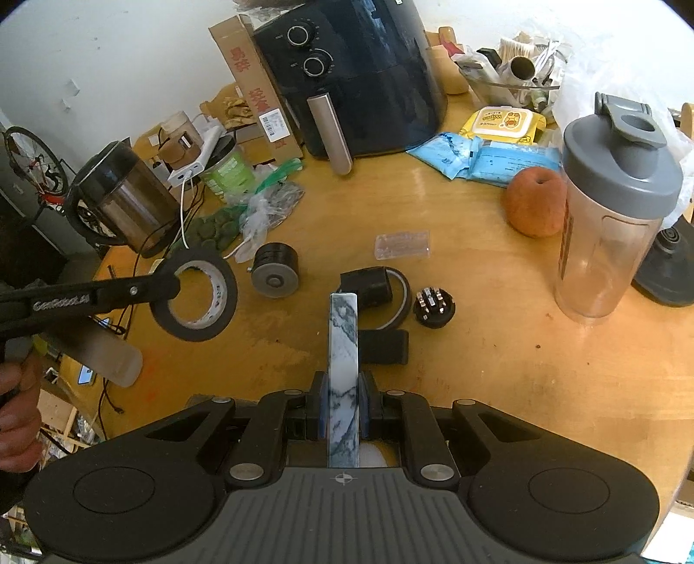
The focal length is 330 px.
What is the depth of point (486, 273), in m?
0.320
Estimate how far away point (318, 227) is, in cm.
46.4
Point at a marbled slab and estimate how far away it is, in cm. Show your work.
Location: (338, 404)
Opposite edges: (328, 380), (357, 380)
Span in the image = 357 - 328 = 29 px
True span ≈ 1.1 cm
Depth = focal length * true span / span in the image = 330 * 1.1 / 29 = 12.5 cm
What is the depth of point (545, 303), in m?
0.277
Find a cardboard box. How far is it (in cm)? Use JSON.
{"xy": [232, 36], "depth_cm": 38.1}
